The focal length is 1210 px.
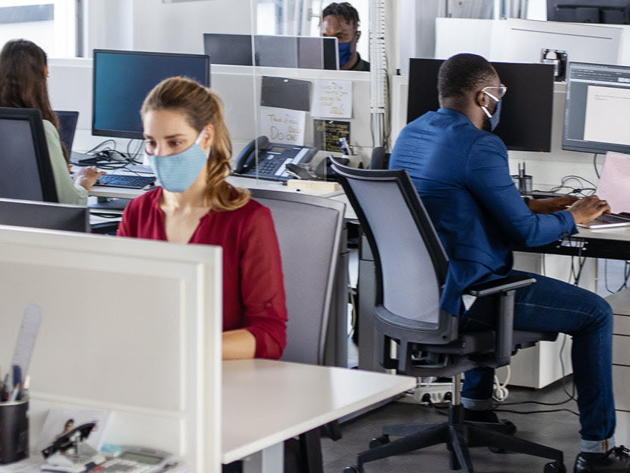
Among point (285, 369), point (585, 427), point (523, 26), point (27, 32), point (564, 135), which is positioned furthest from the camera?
point (27, 32)

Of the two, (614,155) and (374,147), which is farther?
(374,147)

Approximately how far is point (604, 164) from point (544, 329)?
73 cm

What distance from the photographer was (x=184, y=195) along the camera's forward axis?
242 cm

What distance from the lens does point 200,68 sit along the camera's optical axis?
14.5ft

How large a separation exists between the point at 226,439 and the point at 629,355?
198 cm

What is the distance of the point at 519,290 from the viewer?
3341 mm

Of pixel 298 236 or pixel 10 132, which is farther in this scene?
pixel 10 132

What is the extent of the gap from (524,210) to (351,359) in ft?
5.26

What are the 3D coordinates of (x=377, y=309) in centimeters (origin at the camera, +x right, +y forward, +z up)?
(18, 342, -21)

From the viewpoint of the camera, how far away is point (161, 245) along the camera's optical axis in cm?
160

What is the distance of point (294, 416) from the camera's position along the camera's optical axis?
1.89m

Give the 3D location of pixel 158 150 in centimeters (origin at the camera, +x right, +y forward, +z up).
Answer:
(-30, 236, 17)

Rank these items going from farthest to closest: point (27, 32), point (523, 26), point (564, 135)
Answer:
point (27, 32) > point (523, 26) > point (564, 135)

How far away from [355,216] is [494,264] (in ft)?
2.20

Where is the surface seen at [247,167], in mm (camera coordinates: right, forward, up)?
(-250, 4489, 253)

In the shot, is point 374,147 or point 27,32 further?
point 27,32

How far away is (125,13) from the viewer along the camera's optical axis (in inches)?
238

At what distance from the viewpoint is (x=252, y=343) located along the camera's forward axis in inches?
88.4

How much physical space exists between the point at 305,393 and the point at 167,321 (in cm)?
47

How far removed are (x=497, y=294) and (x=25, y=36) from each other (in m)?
3.56

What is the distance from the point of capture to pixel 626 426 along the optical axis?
3.50m

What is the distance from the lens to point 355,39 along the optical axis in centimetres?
630
